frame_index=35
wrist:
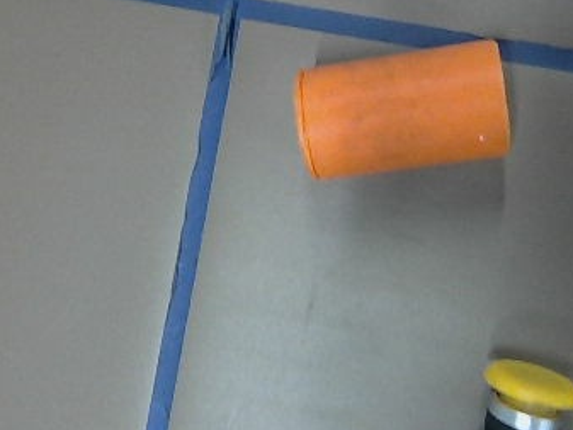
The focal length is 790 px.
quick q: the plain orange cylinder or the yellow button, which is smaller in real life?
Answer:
yellow button
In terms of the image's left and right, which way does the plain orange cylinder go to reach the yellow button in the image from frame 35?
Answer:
right
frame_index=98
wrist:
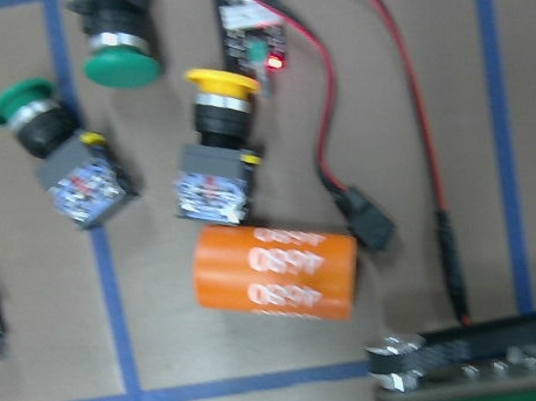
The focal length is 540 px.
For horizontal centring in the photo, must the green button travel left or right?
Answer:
right
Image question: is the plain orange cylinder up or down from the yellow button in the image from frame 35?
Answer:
up
